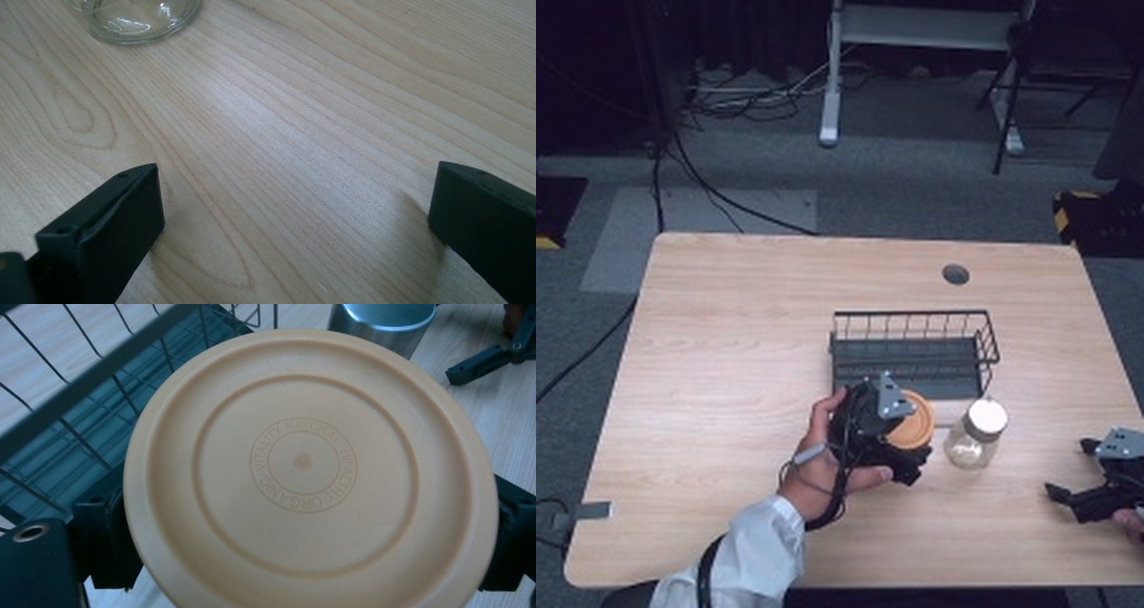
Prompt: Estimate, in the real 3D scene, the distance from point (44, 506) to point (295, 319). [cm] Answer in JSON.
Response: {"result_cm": 28.1}

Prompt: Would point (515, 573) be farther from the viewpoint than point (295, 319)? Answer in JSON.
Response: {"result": false}

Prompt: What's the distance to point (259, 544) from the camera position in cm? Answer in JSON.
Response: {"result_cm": 6.3}

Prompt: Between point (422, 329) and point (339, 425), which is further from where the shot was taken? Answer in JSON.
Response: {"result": "point (422, 329)"}

